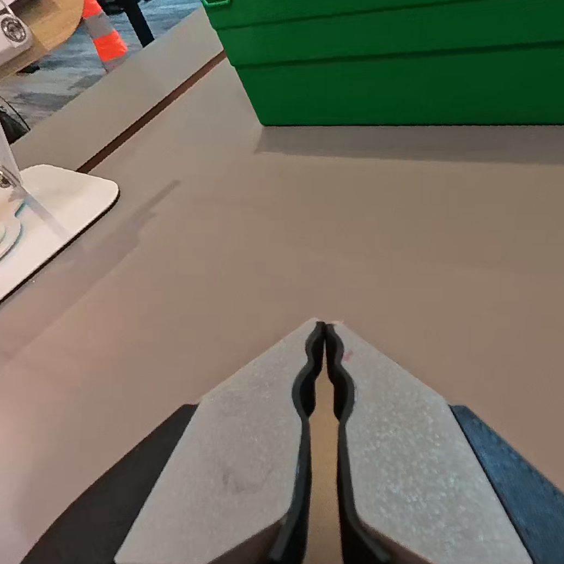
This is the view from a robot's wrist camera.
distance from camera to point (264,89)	39.0 cm
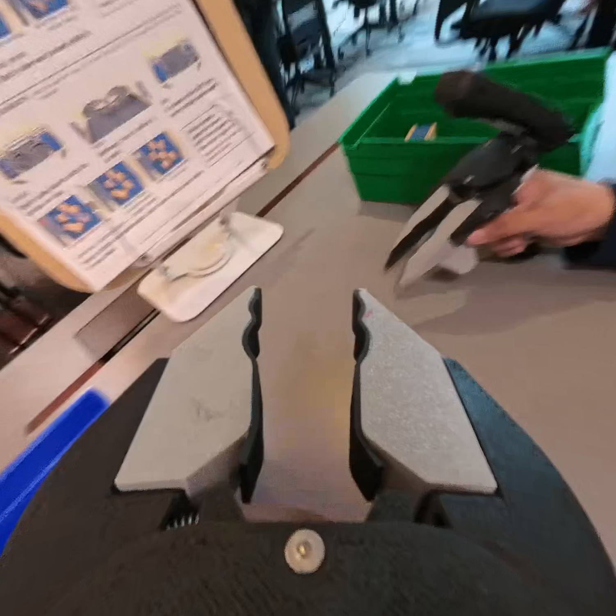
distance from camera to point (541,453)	6.7 cm
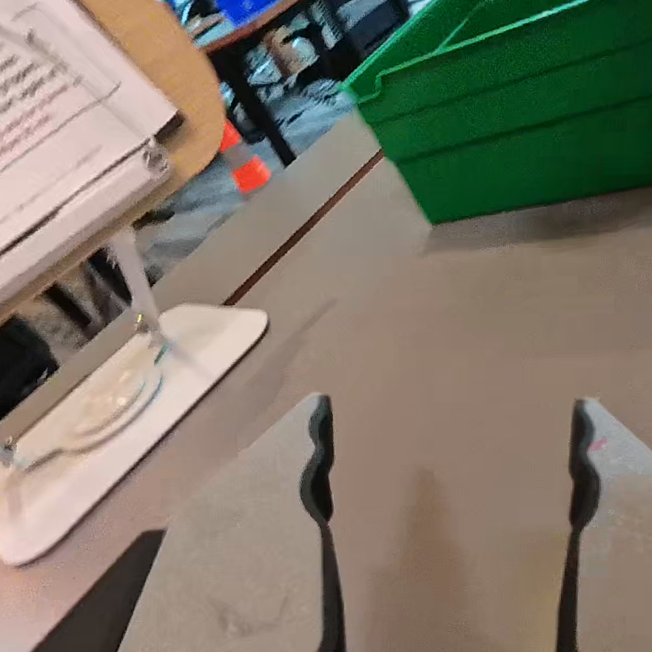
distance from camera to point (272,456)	10.9 cm
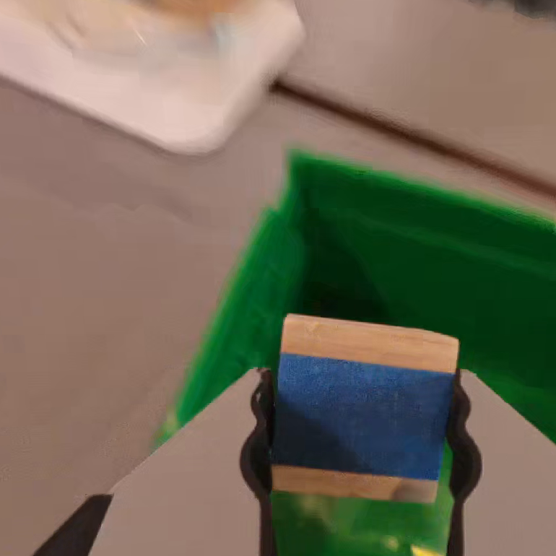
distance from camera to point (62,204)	40.4 cm
